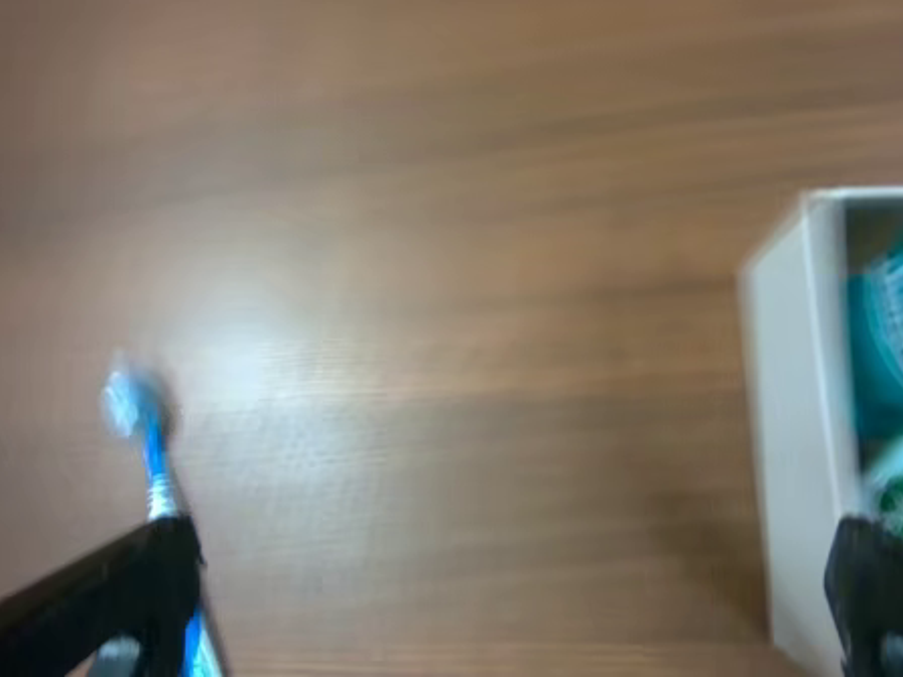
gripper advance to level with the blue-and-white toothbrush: 22.7cm
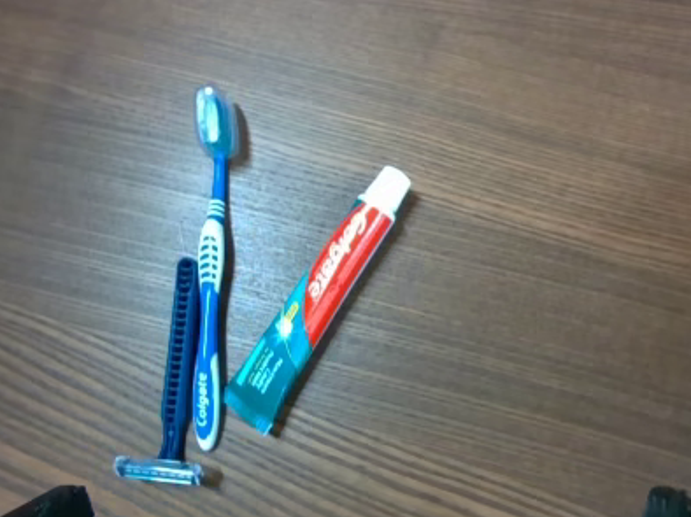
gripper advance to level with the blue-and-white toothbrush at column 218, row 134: 23.6cm
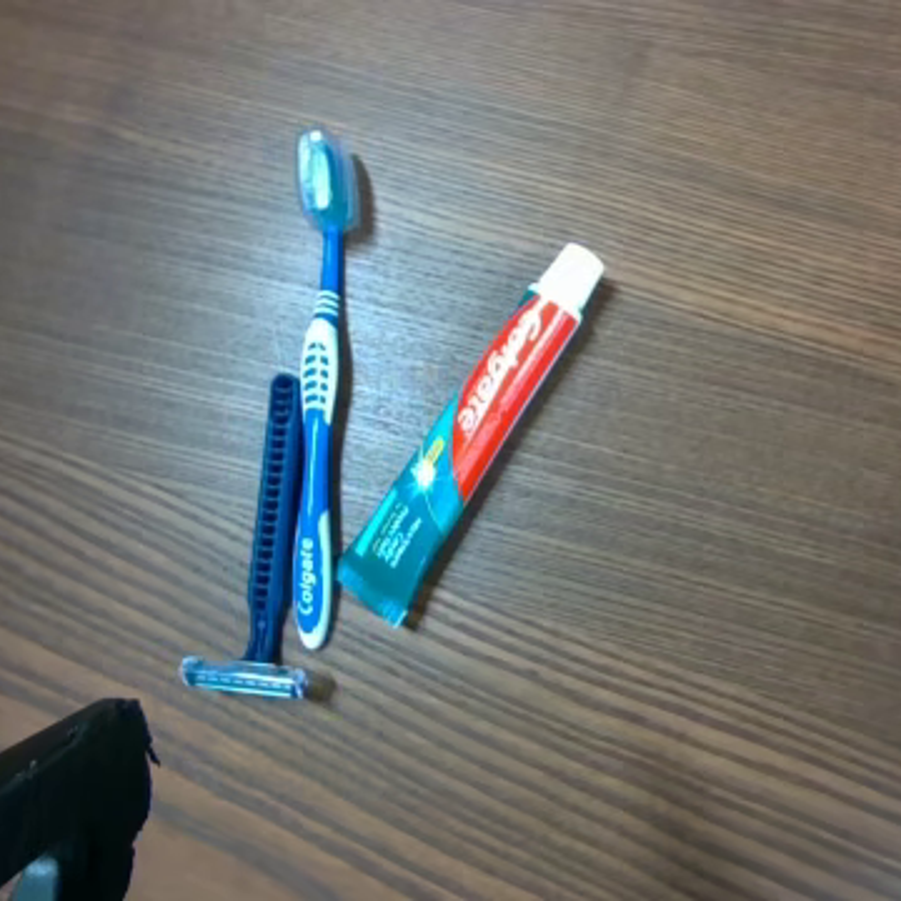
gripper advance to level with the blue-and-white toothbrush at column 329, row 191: 23.7cm
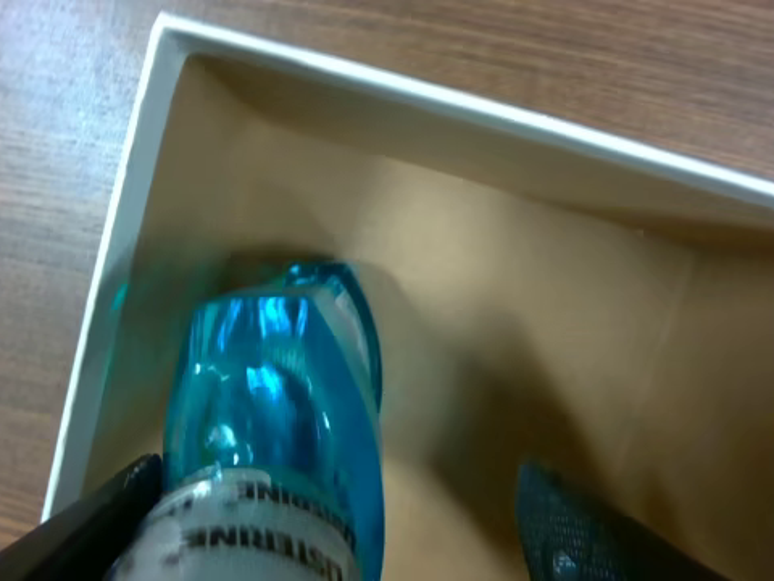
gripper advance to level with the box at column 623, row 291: 12.2cm
